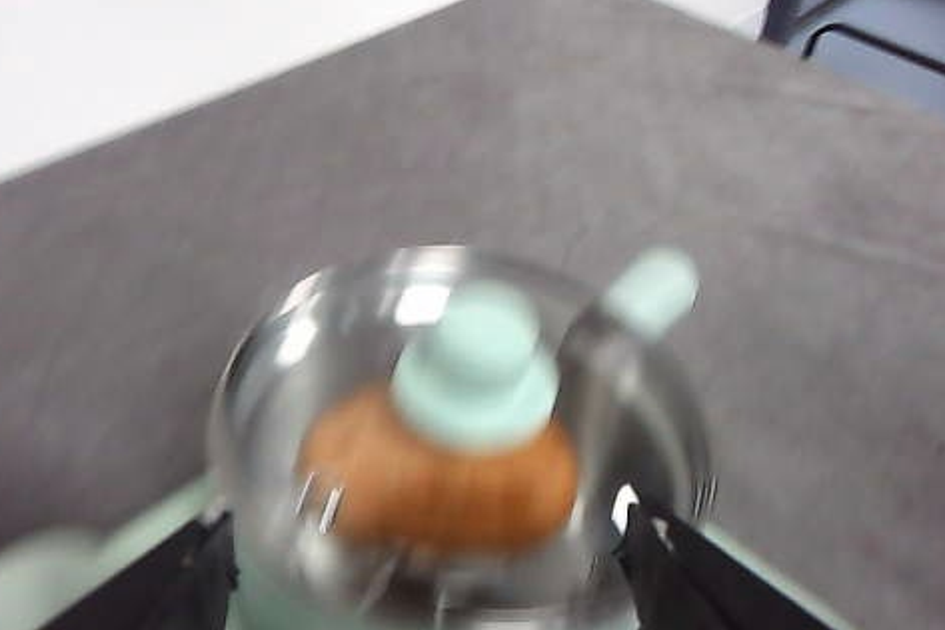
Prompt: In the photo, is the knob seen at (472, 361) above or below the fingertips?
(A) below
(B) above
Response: (B) above

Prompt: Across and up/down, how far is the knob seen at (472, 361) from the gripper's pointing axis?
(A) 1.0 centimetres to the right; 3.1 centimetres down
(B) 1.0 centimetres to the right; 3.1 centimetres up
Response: (A) 1.0 centimetres to the right; 3.1 centimetres down

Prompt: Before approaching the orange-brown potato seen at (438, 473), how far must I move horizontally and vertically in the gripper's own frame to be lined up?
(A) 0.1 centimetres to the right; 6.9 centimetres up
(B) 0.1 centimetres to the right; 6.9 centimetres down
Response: (B) 0.1 centimetres to the right; 6.9 centimetres down

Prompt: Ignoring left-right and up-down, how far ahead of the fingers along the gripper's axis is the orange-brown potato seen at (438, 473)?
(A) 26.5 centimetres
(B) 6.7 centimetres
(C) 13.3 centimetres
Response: (C) 13.3 centimetres

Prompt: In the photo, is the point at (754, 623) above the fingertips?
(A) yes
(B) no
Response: (B) no

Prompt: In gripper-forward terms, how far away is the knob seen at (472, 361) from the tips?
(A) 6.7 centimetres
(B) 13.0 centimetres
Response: (B) 13.0 centimetres

